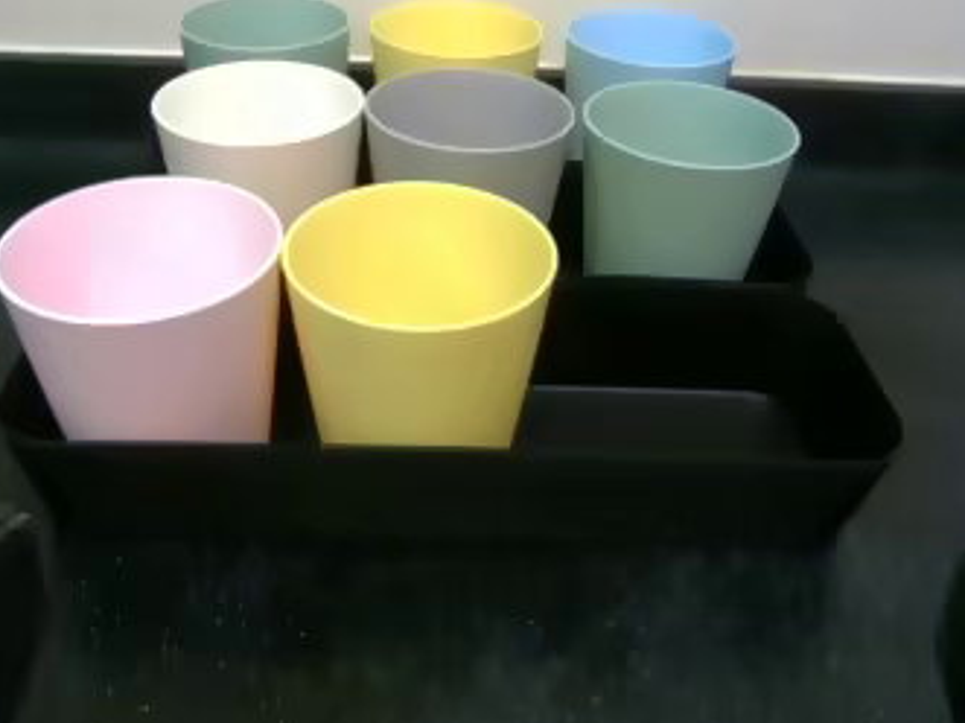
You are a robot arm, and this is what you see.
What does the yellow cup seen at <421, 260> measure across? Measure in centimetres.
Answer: 6.6 centimetres
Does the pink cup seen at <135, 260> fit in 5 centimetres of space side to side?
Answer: no
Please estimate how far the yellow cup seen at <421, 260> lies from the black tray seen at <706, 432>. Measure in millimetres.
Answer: 117 millimetres
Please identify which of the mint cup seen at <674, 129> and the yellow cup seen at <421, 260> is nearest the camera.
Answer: the yellow cup
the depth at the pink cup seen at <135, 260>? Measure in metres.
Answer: 0.289 metres
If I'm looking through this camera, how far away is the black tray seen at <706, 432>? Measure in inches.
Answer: 12.7 inches
